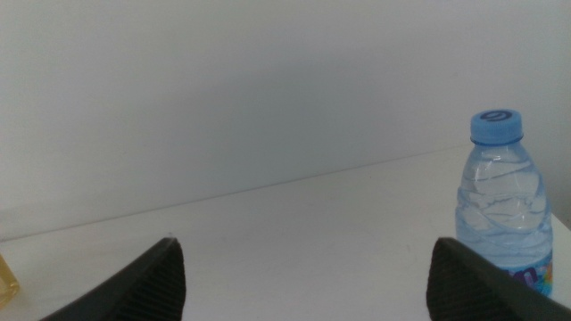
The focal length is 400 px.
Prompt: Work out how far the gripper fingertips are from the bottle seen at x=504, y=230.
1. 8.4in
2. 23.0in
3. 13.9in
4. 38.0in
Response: 1. 8.4in

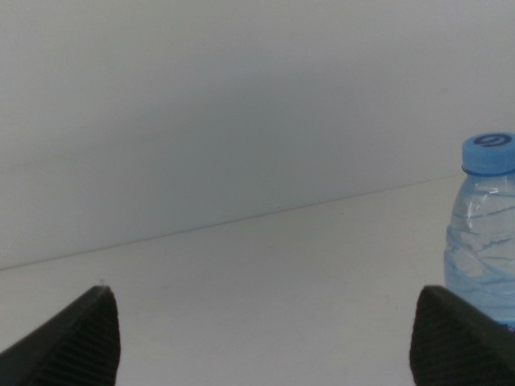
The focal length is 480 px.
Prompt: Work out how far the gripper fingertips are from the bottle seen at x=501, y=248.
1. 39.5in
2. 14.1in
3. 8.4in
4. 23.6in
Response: 3. 8.4in

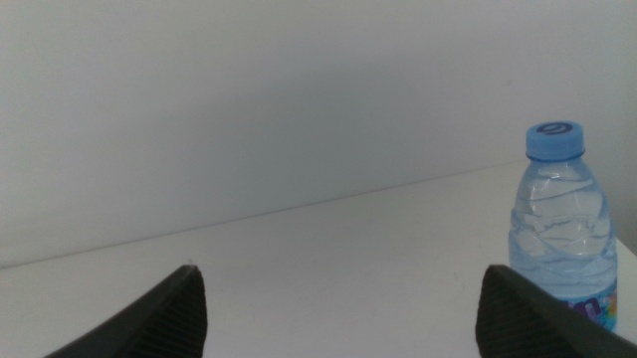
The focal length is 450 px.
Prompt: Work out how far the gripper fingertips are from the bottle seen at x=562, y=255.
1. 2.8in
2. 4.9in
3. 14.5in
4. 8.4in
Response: 4. 8.4in

